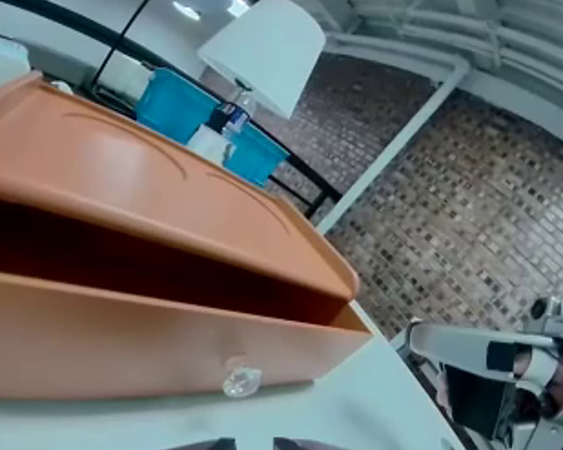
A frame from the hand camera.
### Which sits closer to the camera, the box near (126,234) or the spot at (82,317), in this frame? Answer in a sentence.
The nearer to the camera, of the box near (126,234) and the spot at (82,317), is the spot at (82,317).

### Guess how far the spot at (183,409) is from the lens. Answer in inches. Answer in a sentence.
In this image, the depth of the spot at (183,409) is roughly 4.2 inches.

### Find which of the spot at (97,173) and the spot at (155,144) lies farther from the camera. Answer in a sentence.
Comparing the spot at (155,144) and the spot at (97,173), the more distant object is the spot at (155,144).

